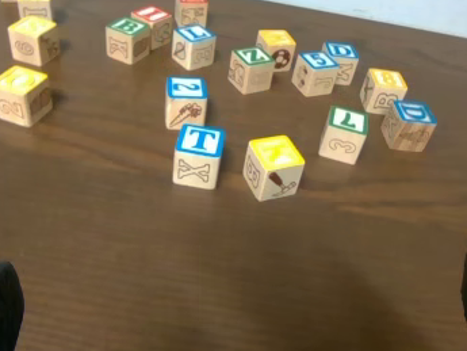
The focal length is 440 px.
Pulling a string tight with the yellow cube @ <20, 94> as the anchor and the blue-lettered wooden cube @ <186, 96> as the far end, which way does it stretch in the image, right or left? right
If the blue-lettered wooden cube @ <186, 96> got shoved away from the yellow cube @ <20, 94>, would it move to the right from the camera's view? yes
